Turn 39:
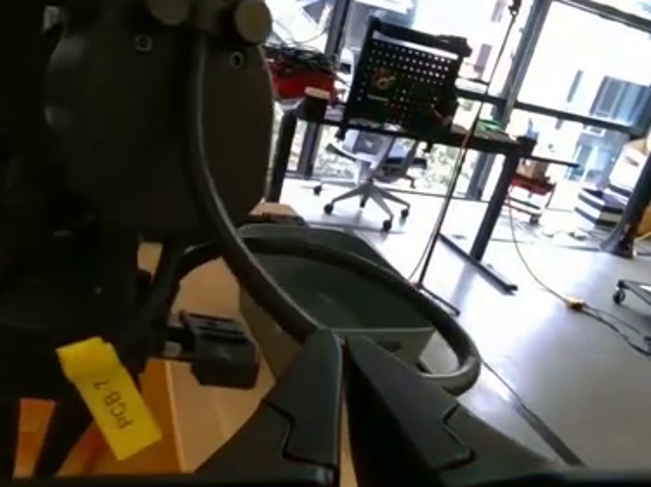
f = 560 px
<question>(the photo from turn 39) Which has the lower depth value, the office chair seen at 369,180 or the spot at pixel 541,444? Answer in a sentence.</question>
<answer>Of the office chair seen at 369,180 and the spot at pixel 541,444, the one in front from the camera's view is the spot at pixel 541,444.</answer>
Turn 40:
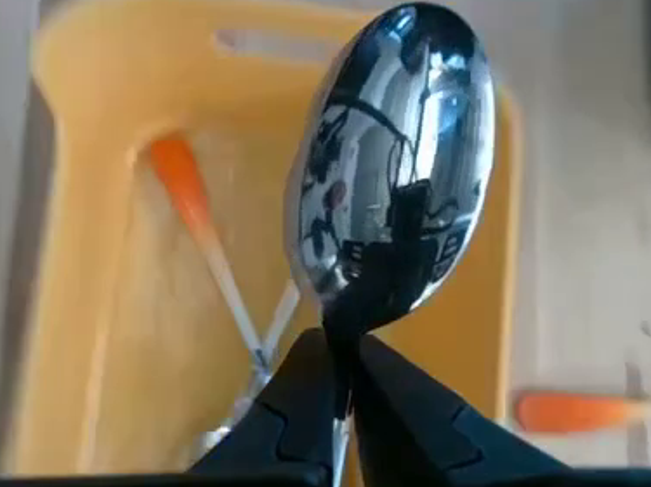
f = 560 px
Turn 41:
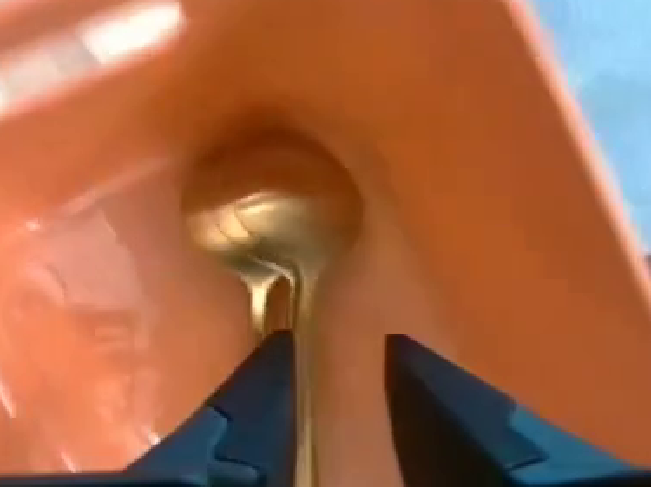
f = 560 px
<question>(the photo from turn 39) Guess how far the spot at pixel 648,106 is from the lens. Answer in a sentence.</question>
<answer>The image puts the spot at pixel 648,106 at a depth of 4.89 m.</answer>
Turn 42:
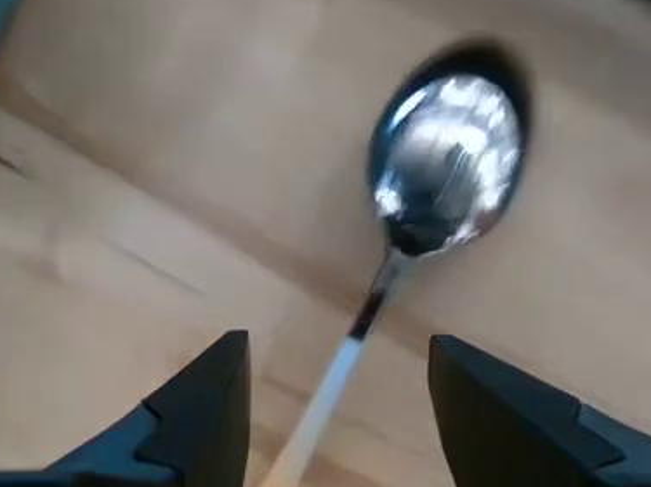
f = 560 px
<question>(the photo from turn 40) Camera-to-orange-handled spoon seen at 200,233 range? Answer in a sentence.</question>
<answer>The orange-handled spoon seen at 200,233 has a depth from the camera of 0.23 m.</answer>
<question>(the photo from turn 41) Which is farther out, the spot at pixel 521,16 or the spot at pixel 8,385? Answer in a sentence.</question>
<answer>Measured from the camera, the farther of the spot at pixel 521,16 and the spot at pixel 8,385 is the spot at pixel 8,385.</answer>
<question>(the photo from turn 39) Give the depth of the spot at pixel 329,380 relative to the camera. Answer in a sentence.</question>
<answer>Seen from the camera, the spot at pixel 329,380 lies at a depth of 0.08 m.</answer>
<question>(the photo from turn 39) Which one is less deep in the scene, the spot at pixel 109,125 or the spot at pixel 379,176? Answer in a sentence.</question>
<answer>Comparing the spot at pixel 109,125 and the spot at pixel 379,176, the smaller distance from the camera belongs to the spot at pixel 109,125.</answer>
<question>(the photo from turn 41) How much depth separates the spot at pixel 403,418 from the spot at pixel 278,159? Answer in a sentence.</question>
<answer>The additional distance from the camera to the spot at pixel 278,159, beyond the spot at pixel 403,418, is 0.05 m.</answer>
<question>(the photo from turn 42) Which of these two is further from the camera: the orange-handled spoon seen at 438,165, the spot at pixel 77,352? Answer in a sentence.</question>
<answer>Of the orange-handled spoon seen at 438,165 and the spot at pixel 77,352, the one sitting further away is the spot at pixel 77,352.</answer>
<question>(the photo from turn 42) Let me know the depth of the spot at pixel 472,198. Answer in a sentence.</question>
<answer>The estimated depth of the spot at pixel 472,198 from the camera is 0.12 m.</answer>
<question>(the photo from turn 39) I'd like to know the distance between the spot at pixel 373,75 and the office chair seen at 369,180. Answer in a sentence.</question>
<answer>Between the spot at pixel 373,75 and the office chair seen at 369,180, the distance is 1.24 m.</answer>
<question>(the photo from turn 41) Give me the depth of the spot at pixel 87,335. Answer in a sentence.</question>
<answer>The distance from the camera to the spot at pixel 87,335 is 0.15 m.</answer>
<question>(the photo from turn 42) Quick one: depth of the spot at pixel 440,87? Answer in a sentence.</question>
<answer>The camera is separated from the spot at pixel 440,87 by 0.13 m.</answer>
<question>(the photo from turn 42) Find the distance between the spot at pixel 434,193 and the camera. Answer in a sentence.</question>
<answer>The camera sees the spot at pixel 434,193 at a depth of 0.12 m.</answer>
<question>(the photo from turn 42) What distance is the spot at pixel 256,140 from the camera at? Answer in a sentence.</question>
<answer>Along the camera's viewing axis, the spot at pixel 256,140 is 0.14 m out.</answer>
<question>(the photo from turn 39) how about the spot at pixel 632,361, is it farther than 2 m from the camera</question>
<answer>Yes</answer>
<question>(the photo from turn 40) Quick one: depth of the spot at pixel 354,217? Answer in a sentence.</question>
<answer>The z-distance from the camera to the spot at pixel 354,217 is 0.09 m.</answer>
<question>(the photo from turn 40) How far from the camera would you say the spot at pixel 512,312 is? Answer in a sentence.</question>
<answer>The camera is separated from the spot at pixel 512,312 by 0.25 m.</answer>
